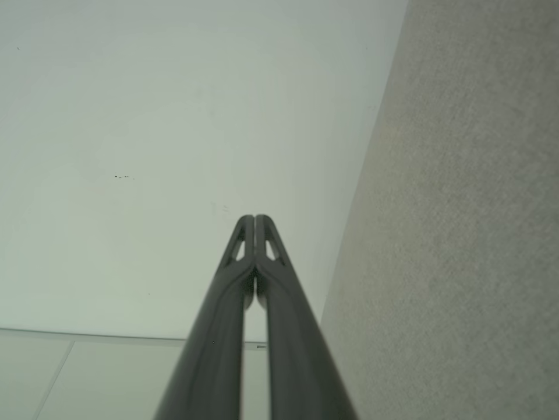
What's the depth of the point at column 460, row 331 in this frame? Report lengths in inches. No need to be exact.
8
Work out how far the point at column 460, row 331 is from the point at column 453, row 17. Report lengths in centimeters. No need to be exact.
22
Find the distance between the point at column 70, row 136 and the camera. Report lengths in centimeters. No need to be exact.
54
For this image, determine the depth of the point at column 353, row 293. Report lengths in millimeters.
419
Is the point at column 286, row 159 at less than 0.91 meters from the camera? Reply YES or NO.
YES
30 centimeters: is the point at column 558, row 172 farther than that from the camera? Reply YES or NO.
NO
